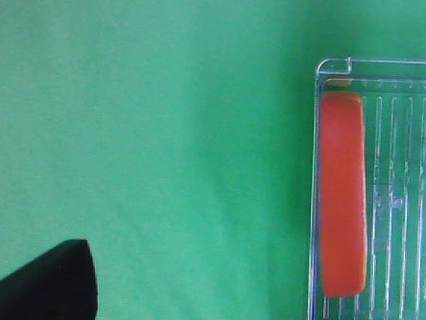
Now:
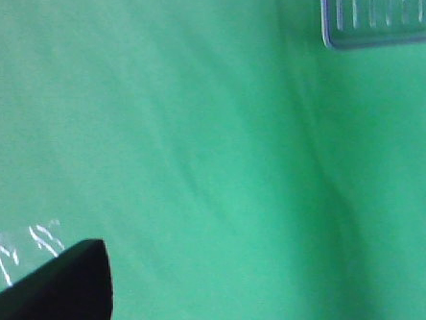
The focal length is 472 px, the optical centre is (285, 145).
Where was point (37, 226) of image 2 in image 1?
out of view
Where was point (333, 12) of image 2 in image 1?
[321, 303]
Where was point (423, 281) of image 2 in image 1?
out of view
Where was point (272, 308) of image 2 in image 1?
out of view
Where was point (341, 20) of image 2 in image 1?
[327, 311]
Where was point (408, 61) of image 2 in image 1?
out of view
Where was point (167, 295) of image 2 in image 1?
out of view
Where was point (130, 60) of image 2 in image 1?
out of view
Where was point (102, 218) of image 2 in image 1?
out of view
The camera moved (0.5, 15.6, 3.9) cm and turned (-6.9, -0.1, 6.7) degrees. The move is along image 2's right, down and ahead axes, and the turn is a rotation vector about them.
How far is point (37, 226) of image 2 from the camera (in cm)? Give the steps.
Match in image 1: out of view, so can't triangulate
Depth by eye ~ 32.6 cm
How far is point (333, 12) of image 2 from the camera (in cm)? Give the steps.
Match in image 1: (321, 303)
Lens distortion: small
Without the rotation = (321, 303) rotated by (6.9, 0.1, -6.7) degrees = (335, 237)
Disparity in y = 237 - 12 = 225 px
Pixels from centre = 237 - 145 = 92 px
Depth = (focal length * move down - pixels from centre * move ahead) / disparity = (472 * 15.6 - 92 * 3.9) / 225 = (7363.2 - 358.8) / 225 = 7004.4 / 225 = 31.1 cm
